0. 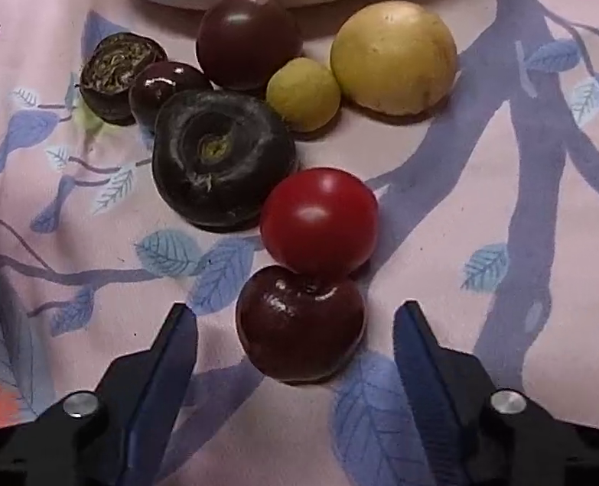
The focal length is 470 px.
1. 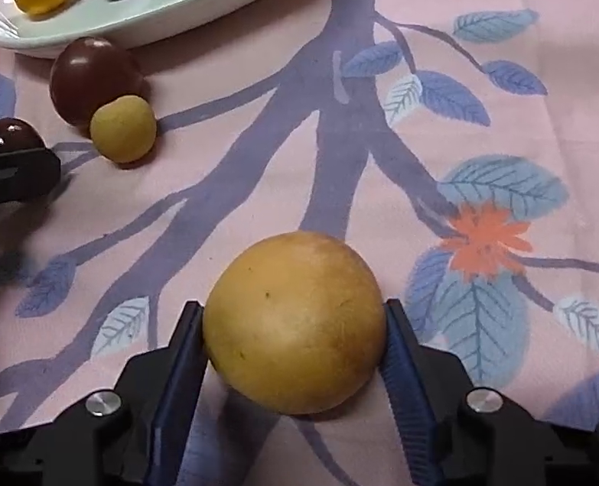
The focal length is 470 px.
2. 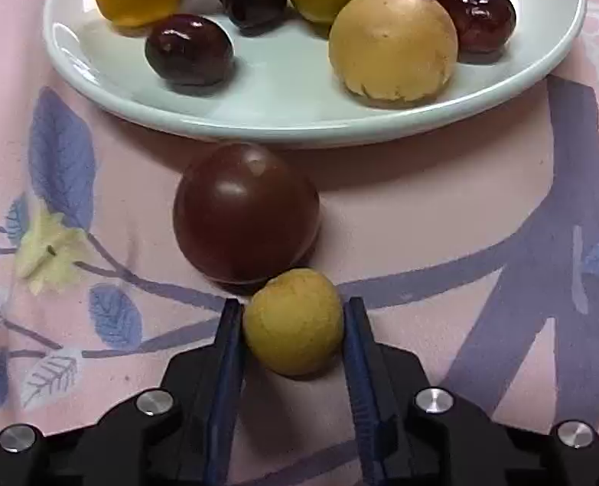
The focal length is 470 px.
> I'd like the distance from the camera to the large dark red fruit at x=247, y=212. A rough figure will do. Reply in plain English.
The camera sees the large dark red fruit at x=247, y=212 at a depth of 117 mm.
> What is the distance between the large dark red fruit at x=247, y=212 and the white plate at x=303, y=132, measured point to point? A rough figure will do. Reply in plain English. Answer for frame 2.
The Euclidean distance from the large dark red fruit at x=247, y=212 to the white plate at x=303, y=132 measures 27 mm.
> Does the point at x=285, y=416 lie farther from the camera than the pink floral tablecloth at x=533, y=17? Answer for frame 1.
nope
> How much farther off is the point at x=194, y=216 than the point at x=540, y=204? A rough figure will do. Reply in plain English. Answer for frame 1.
The range offset of the point at x=194, y=216 beyond the point at x=540, y=204 is 23 mm.
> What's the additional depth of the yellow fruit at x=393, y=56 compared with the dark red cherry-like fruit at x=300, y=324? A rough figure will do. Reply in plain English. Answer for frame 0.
The depth gap between the dark red cherry-like fruit at x=300, y=324 and the farther yellow fruit at x=393, y=56 is 30 mm.
